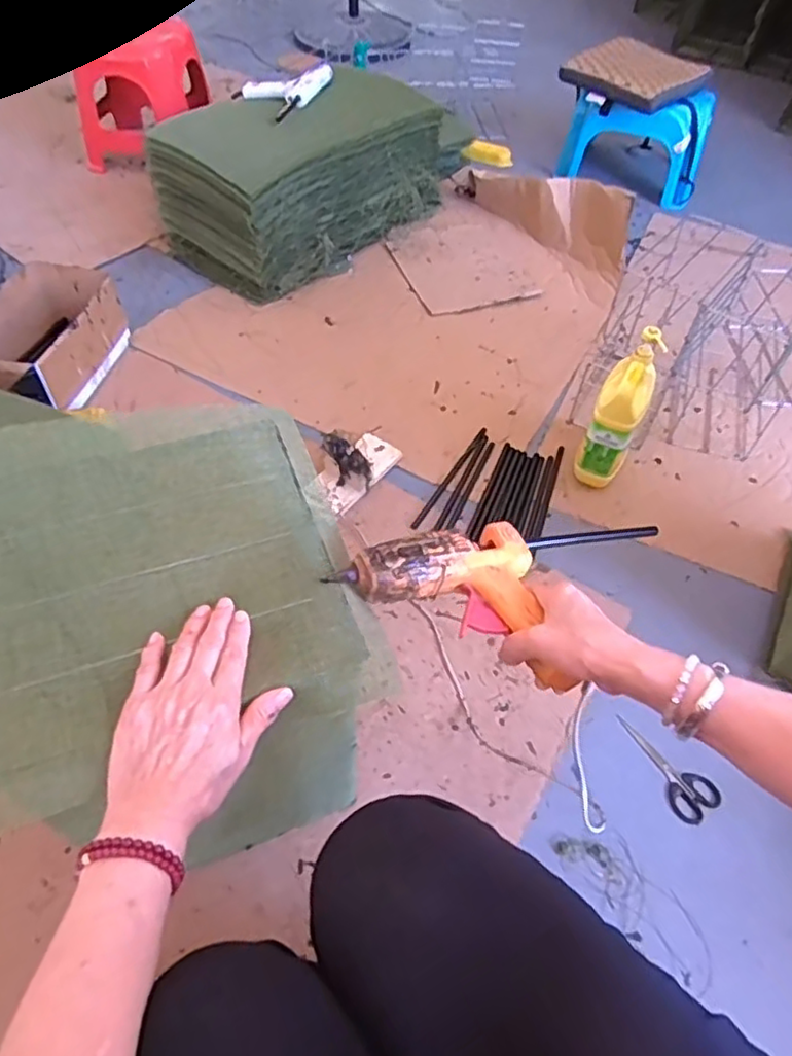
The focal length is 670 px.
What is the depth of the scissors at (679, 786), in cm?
86.8
